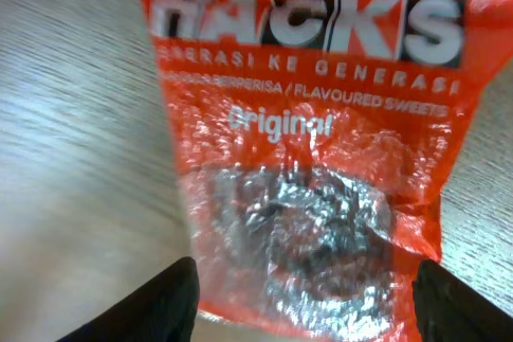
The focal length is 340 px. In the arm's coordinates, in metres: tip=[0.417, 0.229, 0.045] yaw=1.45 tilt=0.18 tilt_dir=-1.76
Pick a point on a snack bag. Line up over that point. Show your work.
Snack bag: pixel (332, 57)
Going straight down, the gripper lands at: (327, 185)
Gap right in the image ≈ 0.002 m
Gap up in the image ≈ 0.054 m
Image right, in the arm's axes = (cos(yaw), sin(yaw)) = (cos(1.45), sin(1.45)) = (0.121, 0.993)
Image up, in the arm's axes = (-sin(yaw), cos(yaw)) = (-0.993, 0.121)
Move = gap right × image right + gap up × image up = 0.002 × (0.121, 0.993) + 0.054 × (-0.993, 0.121) = (-0.053, 0.009) m
New position = tip + move = (0.417, 0.229) + (-0.053, 0.009) = (0.364, 0.238) m
Length of the move = √((-0.053)² + 0.009²) = 0.054 m
Already lined up (within 0.02 m)? 0.054 ≥ 0.02, so no
